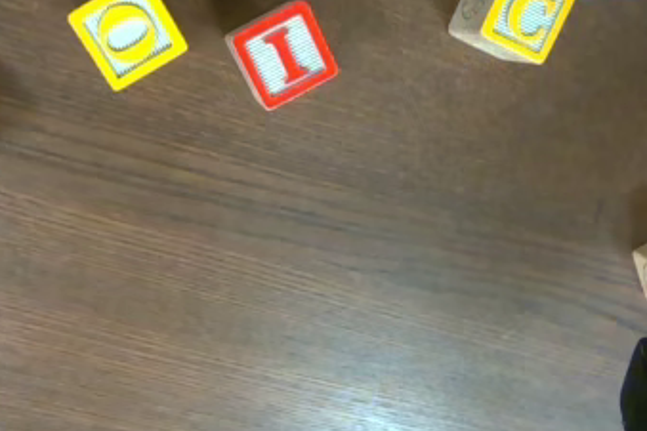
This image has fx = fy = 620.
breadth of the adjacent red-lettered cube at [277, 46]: 3 cm
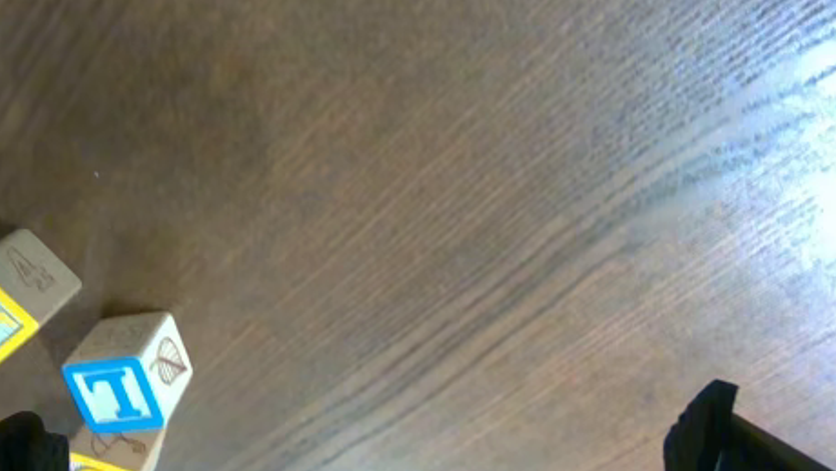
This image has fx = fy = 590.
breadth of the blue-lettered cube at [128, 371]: 4 cm
